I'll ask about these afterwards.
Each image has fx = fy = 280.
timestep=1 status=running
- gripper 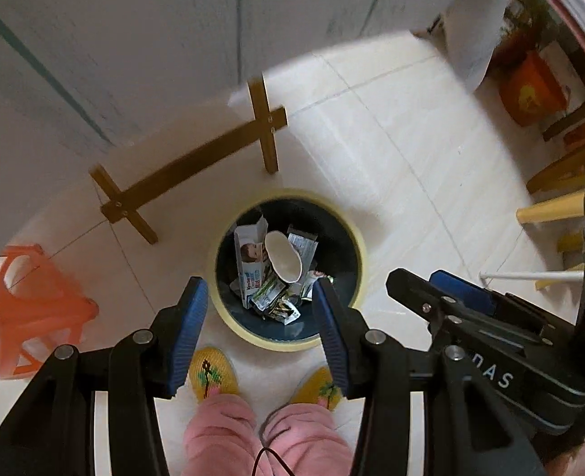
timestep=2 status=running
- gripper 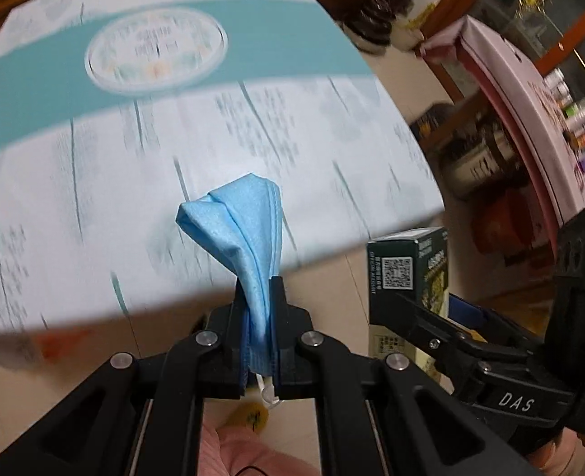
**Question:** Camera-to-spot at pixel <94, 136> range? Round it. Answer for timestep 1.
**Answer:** about 10 centimetres

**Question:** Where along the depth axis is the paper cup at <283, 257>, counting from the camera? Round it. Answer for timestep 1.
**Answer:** about 50 centimetres

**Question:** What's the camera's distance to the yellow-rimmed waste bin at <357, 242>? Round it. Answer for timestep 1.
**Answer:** about 41 centimetres

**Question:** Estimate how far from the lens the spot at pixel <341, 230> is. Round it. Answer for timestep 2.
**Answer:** about 29 centimetres

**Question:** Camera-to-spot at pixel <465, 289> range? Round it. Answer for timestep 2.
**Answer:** about 127 centimetres

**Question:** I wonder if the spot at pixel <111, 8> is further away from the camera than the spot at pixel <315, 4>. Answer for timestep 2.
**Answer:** no

